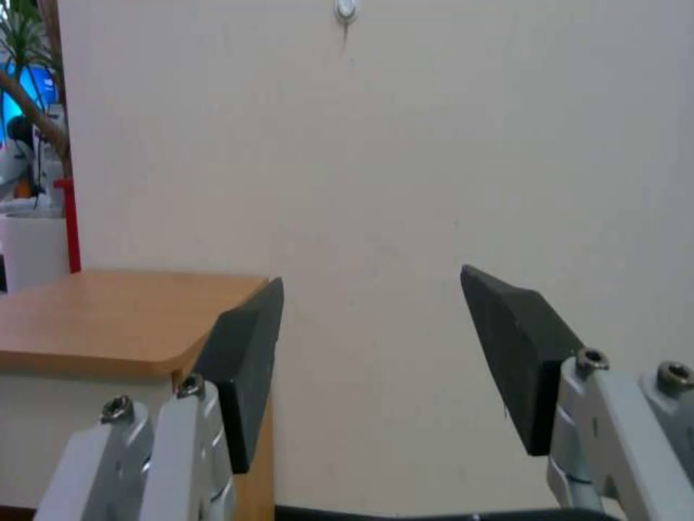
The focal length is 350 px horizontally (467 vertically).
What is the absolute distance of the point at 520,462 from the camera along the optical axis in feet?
2.364

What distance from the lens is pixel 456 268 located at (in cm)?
68.3

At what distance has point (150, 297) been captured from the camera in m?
0.593

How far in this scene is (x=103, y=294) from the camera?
23.91 inches
